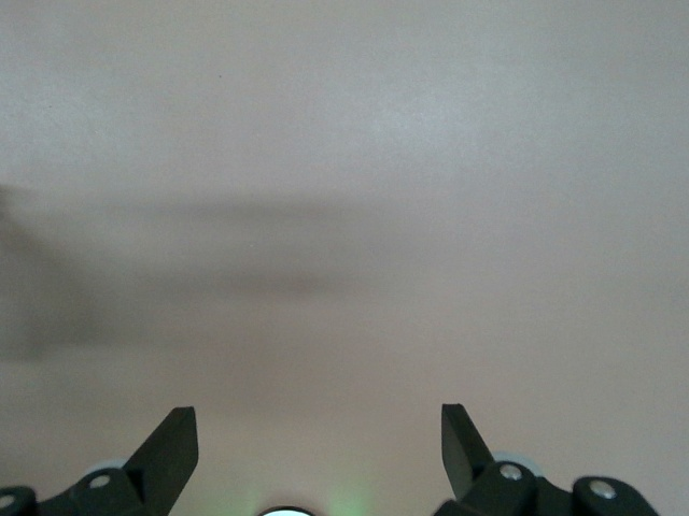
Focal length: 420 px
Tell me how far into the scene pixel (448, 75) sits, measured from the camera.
20.5 in
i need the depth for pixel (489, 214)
22.2 in
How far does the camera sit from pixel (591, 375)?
24.4 in
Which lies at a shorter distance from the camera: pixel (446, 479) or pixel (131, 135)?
Pixel (131, 135)
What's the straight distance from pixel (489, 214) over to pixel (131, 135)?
19.2 in
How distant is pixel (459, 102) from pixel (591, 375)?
17.6 in
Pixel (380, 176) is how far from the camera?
21.8 in
